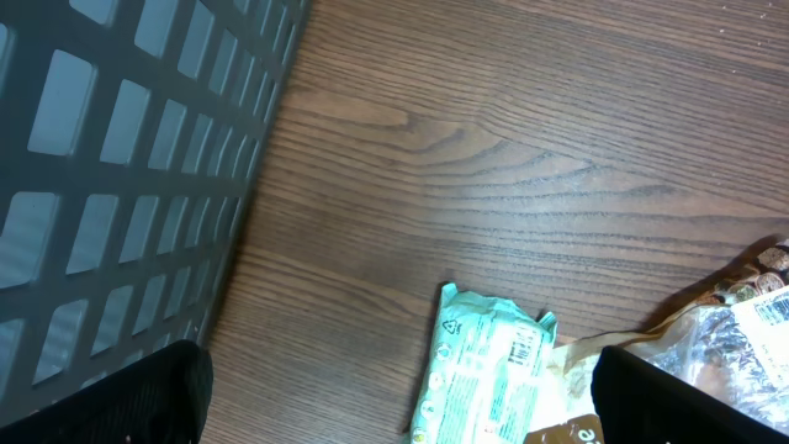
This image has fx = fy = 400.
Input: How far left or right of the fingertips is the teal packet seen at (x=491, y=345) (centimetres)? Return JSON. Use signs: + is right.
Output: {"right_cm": 6.2}
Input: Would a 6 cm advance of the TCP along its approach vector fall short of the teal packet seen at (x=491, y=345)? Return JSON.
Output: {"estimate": true}
